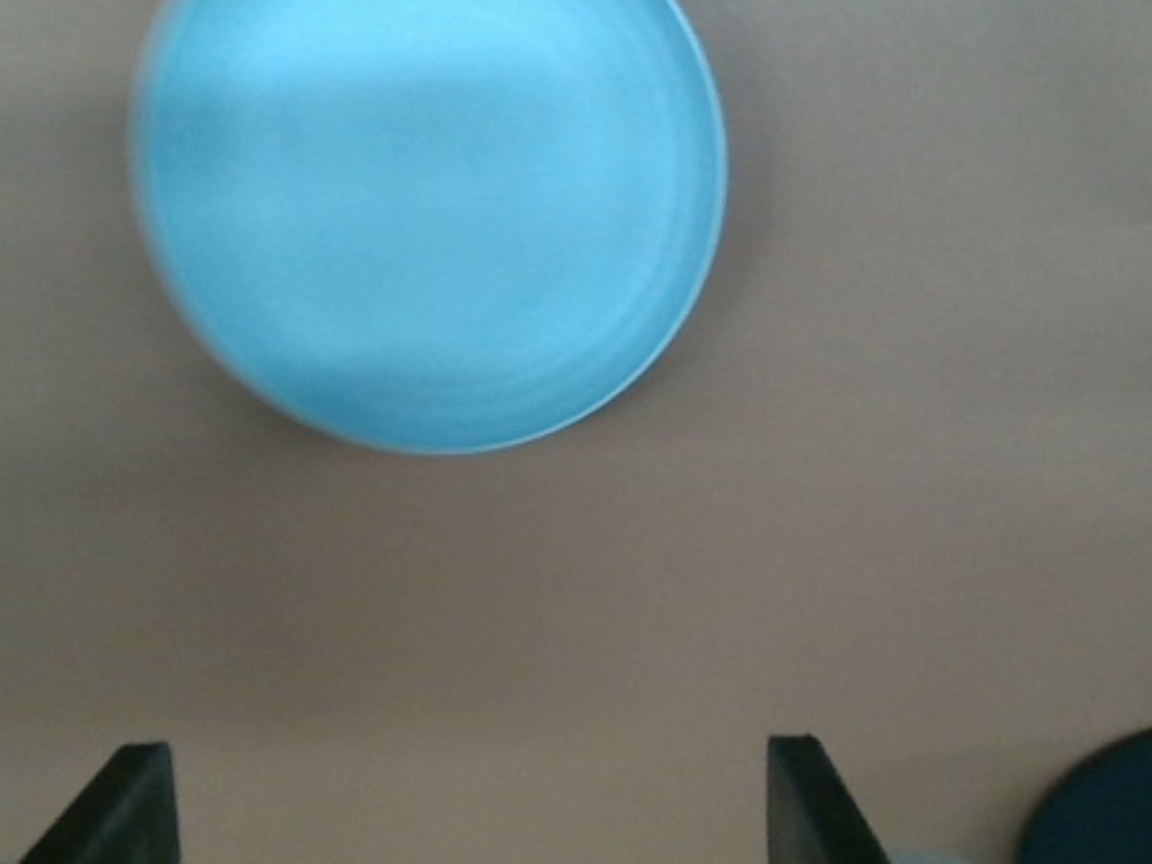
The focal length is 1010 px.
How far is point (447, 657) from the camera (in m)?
0.432
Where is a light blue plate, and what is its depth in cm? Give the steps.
Location: (434, 128)
Edge pixels: (136, 156), (722, 156)
Span in pixels = 722 - 136 = 586 px
Physical span ≈ 20.8 cm
Distance = focal length * physical span / span in pixels = 1010 * 20.8 / 586 = 35.8 cm
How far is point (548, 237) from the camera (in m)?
0.365
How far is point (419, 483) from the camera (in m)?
0.404
